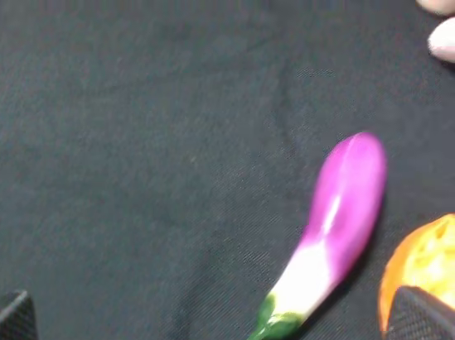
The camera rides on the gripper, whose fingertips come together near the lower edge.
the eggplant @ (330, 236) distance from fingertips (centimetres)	24
